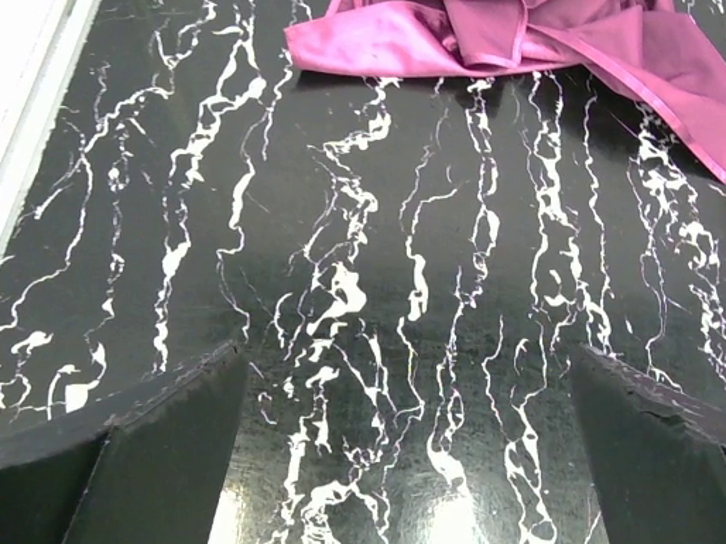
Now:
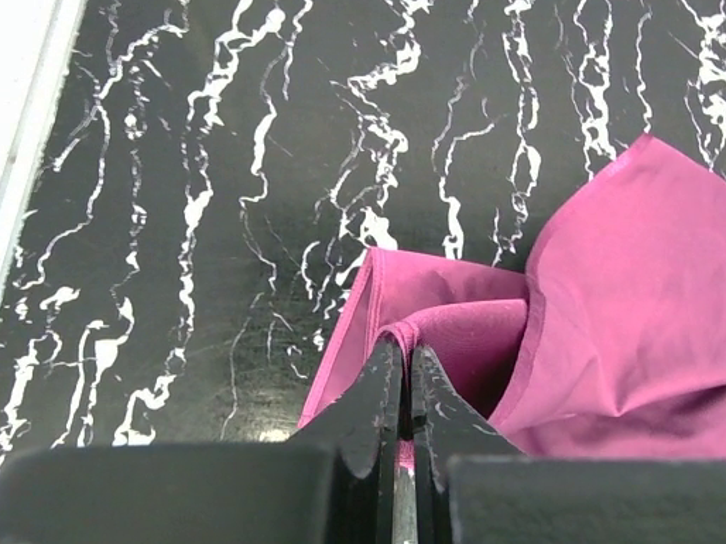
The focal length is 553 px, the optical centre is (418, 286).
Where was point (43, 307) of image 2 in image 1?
[14, 351]
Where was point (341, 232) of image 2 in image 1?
[313, 285]
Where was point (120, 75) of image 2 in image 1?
[106, 131]
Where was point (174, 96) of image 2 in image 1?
[157, 153]
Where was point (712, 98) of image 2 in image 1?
[651, 173]
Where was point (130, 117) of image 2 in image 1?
[113, 171]
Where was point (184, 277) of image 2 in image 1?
[159, 324]
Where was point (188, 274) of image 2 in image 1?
[163, 321]
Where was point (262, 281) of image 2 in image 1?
[235, 330]
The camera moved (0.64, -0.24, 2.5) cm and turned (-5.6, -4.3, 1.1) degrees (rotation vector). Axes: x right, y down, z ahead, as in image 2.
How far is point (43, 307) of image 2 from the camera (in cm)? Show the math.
Same point in image 1: (14, 351)
Lens distortion: small
Without the rotation = (14, 351) rotated by (5.6, 4.3, -1.1) degrees = (78, 302)
Shift in x = 78 - 43 = 35 px
Pixels from centre = 78 - 418 = -340 px
Depth = (focal length * move right - pixels from centre * move ahead) / shift = (553 * 0.64 - (-340) * 2.5) / 35 = (353.92 - (-850)) / 35 = 1203.92 / 35 = 34.4 cm
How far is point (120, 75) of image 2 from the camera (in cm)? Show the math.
Same point in image 1: (106, 131)
Lens distortion: small
Without the rotation = (106, 131) rotated by (5.6, 4.3, -1.1) degrees = (146, 84)
Shift in x = 146 - 120 = 26 px
Pixels from centre = 146 - 418 = -272 px
Depth = (focal length * move right - pixels from centre * move ahead) / shift = (553 * 0.64 - (-272) * 2.5) / 26 = (353.92 - (-680)) / 26 = 1033.92 / 26 = 39.8 cm
